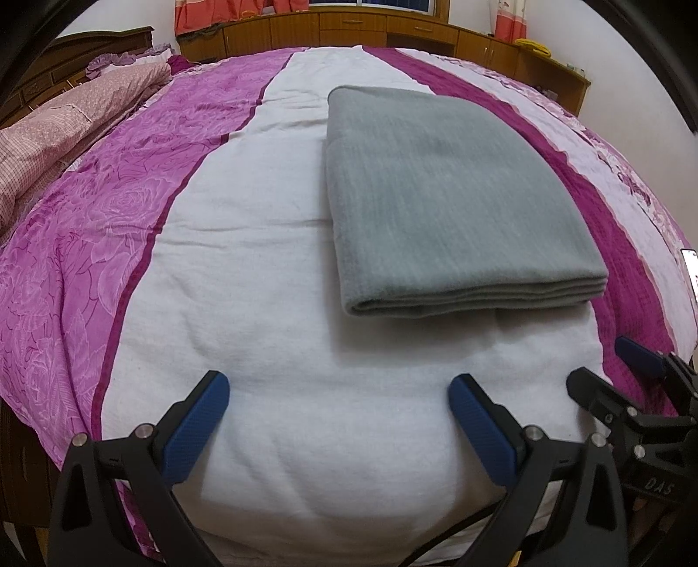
Q: Let me know the depth of the bedspread at x=244, y=271.
A: 12.2 centimetres
Q: What depth would a depth sensor at the camera report for the spot at x=392, y=290?
A: 8.7 centimetres
Q: From where the camera stands, is the spot at x=415, y=404 or the spot at x=381, y=99 closer?
A: the spot at x=415, y=404
Q: Could you work out the distance between the grey pants at x=441, y=192 and the bedspread at x=244, y=271?
A: 10.2 centimetres
Q: How far away from the viewer does the spot at x=172, y=405 sit?
A: 7.3 centimetres
